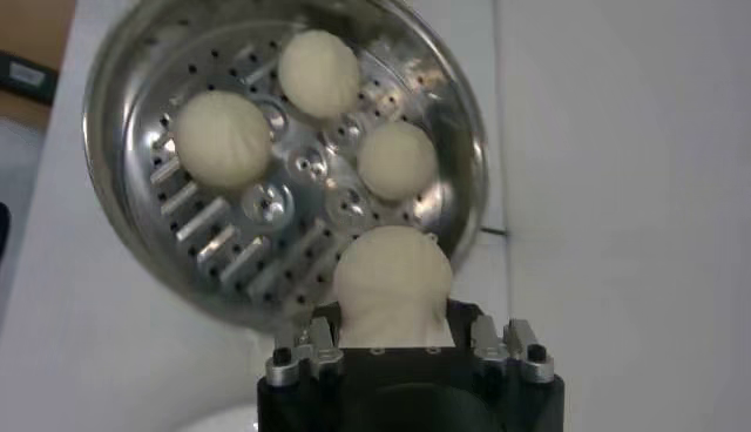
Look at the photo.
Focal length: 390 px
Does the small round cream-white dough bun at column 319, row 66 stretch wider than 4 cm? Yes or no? yes
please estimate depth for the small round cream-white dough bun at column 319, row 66 approx. 332 mm
